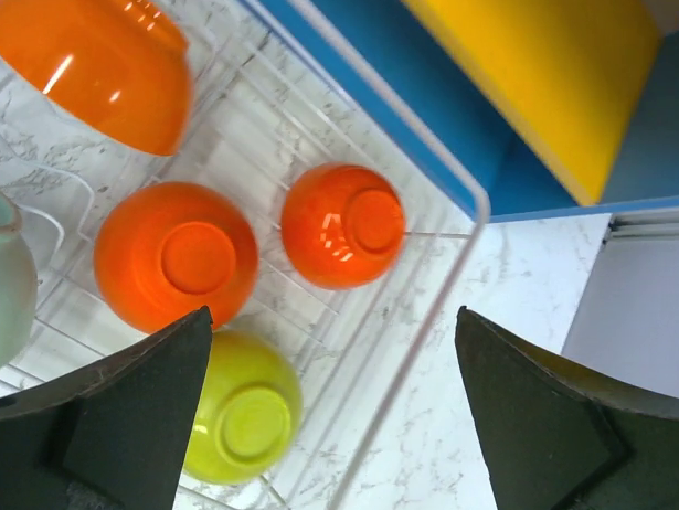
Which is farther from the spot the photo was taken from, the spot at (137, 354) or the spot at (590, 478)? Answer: Probably the spot at (137, 354).
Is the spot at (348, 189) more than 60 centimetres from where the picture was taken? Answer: no
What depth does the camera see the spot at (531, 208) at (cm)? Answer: Looks like 42.2 centimetres.
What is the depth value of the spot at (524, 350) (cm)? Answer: 10.4 centimetres from the camera.
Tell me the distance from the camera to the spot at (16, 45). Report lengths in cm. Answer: Maybe 19.9 centimetres.
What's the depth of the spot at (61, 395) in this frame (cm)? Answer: It's roughly 7.8 centimetres from the lens.
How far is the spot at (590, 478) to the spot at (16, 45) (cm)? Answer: That's roughly 26.8 centimetres.
